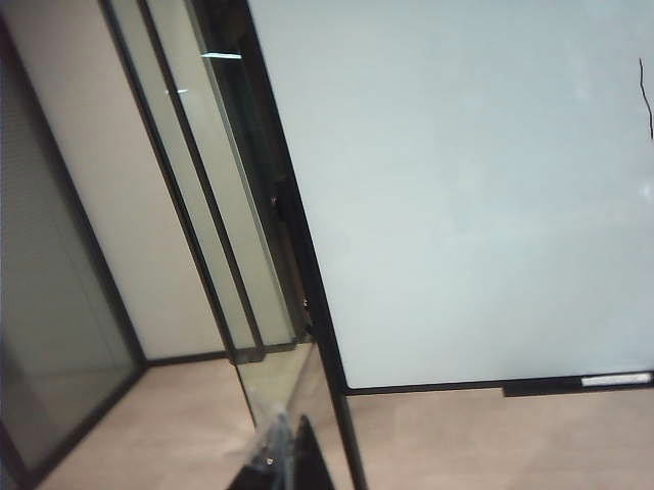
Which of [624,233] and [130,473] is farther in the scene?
[130,473]

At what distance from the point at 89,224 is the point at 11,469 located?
4.037 ft

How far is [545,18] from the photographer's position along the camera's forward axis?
654mm

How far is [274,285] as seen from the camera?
95.85 inches

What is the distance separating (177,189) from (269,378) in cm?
116.4

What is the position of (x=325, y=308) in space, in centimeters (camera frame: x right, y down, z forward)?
(-2.0, 12.0, 88.4)

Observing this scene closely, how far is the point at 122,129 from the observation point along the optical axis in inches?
89.84

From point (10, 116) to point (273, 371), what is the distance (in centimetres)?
177.7

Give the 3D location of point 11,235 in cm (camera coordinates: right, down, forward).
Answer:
(-148.1, -5.0, 212.9)

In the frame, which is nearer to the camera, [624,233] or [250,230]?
[624,233]

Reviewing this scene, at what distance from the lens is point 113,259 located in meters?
2.579

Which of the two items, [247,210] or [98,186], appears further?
[98,186]

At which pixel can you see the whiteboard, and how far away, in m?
[461, 203], 0.768 m

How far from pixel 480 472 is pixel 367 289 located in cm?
104.3

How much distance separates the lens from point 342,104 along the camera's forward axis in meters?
0.753

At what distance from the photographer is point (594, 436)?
1568 millimetres

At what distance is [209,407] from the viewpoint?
89.15 inches

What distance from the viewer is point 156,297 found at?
261.3cm
